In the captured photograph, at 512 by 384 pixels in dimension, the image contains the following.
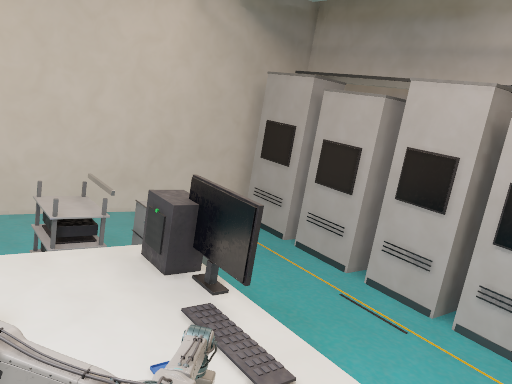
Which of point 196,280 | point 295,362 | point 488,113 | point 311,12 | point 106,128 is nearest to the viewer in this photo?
point 295,362

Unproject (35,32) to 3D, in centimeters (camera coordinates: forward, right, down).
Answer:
(480.3, -245.6, -177.7)

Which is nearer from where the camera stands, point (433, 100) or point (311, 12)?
point (433, 100)

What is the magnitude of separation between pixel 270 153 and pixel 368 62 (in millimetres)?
2006

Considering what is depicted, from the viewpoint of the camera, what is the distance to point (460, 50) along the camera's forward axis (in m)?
5.29

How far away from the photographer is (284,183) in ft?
19.47

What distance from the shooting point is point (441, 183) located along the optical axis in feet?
13.59

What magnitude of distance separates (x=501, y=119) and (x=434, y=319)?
2012 mm

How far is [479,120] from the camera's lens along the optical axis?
12.768 ft

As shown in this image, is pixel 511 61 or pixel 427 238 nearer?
pixel 427 238

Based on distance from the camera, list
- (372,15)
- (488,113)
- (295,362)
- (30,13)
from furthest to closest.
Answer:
(372,15) > (30,13) > (488,113) > (295,362)

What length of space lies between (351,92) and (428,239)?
1889mm

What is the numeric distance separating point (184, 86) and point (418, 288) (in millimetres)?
3990

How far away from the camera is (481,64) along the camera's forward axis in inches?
200.53

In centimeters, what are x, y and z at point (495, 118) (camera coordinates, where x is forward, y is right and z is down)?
(394.1, 218.9, -67.2)

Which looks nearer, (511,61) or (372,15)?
(511,61)

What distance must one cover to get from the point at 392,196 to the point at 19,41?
4396mm

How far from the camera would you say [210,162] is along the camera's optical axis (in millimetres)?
6647

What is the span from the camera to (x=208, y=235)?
227.7 cm

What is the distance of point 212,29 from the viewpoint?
19.966ft

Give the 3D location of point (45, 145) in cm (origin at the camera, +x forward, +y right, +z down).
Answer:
(516.9, -252.3, -55.7)

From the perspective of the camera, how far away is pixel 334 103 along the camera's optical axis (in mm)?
5235

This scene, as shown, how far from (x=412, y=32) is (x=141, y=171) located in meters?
4.14
